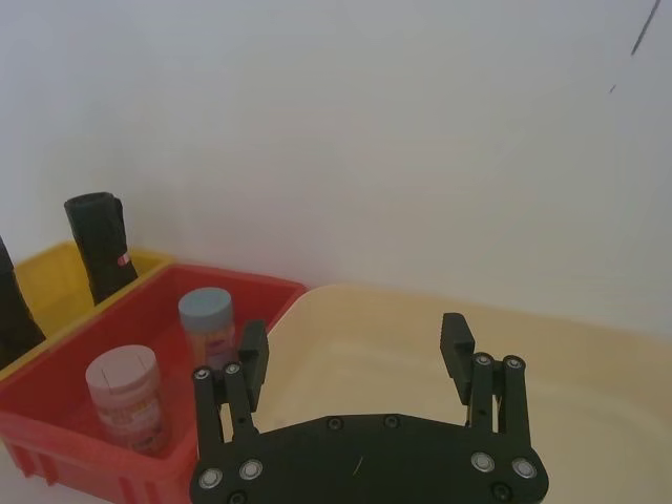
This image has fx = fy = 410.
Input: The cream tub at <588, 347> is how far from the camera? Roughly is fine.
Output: approx. 39 cm
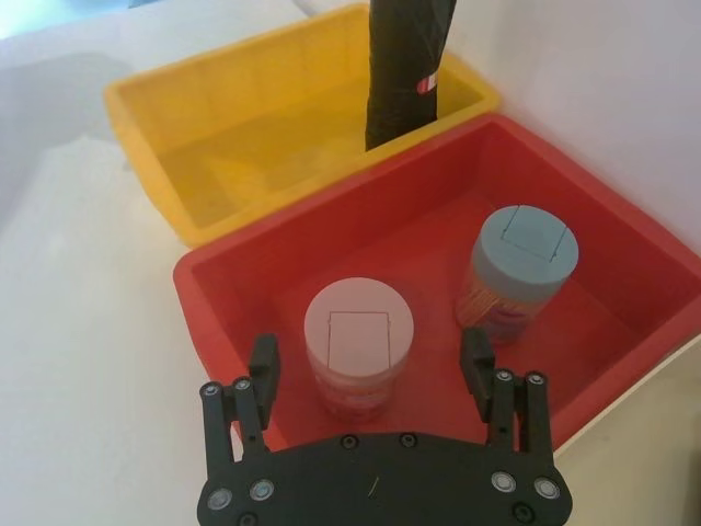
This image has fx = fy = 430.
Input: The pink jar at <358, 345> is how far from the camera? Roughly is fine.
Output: approx. 19 cm
